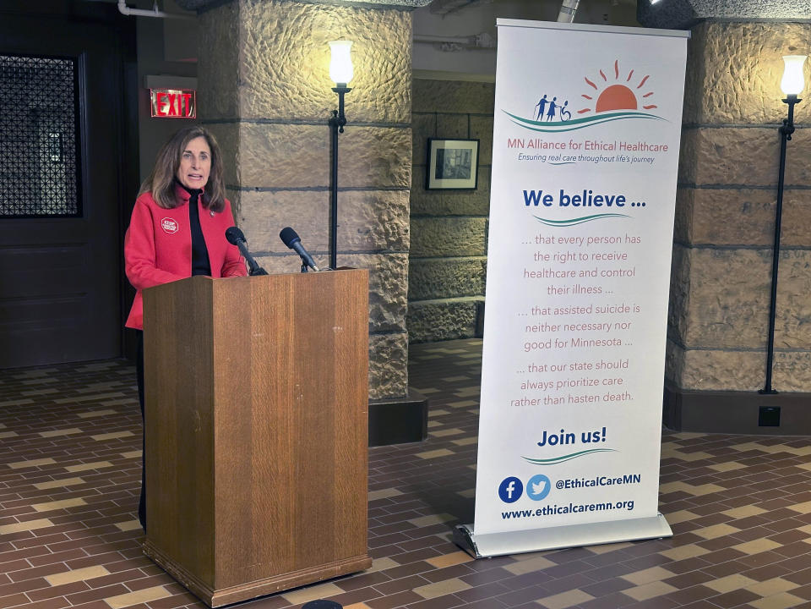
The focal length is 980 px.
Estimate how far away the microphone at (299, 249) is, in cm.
313.1
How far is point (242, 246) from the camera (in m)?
3.113
